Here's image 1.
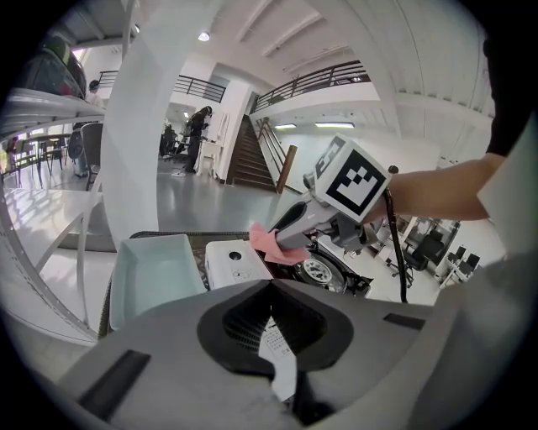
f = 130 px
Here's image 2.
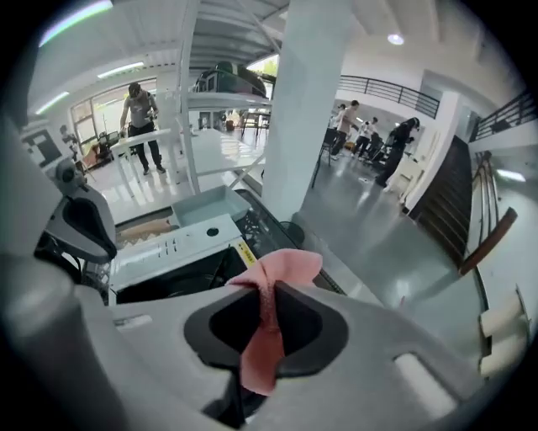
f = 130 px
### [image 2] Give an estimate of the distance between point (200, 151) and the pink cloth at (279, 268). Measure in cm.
The 3D distance between point (200, 151) and the pink cloth at (279, 268) comes to 117.9 centimetres.

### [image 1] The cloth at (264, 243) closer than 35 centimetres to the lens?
Yes.

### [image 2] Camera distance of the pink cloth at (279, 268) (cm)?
The estimated depth of the pink cloth at (279, 268) from the camera is 11.4 centimetres.

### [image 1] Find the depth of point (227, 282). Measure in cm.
Point (227, 282) appears at a camera distance of 16.7 centimetres.

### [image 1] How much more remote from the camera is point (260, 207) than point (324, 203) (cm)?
Along the optical axis, point (260, 207) is offset behind point (324, 203) by 195.9 centimetres.

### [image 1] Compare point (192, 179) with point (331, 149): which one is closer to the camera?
Of point (192, 179) and point (331, 149), the lower depth value goes to point (331, 149).

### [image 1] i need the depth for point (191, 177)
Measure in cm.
The camera is separated from point (191, 177) by 230.4 centimetres.

